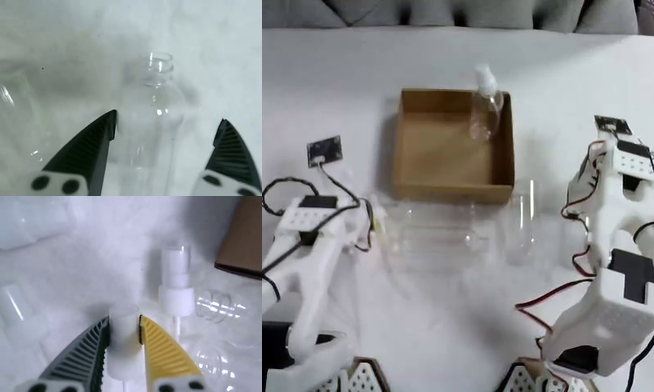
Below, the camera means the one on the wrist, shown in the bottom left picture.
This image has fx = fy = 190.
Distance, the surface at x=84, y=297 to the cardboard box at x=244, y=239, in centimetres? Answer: roughly 12.3 cm
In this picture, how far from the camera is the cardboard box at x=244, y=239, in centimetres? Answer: roughly 12.7 cm
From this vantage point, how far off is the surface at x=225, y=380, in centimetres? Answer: roughly 17.0 cm
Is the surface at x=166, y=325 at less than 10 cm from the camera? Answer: no
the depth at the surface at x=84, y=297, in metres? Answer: roughly 0.149 m
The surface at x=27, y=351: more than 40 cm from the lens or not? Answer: no
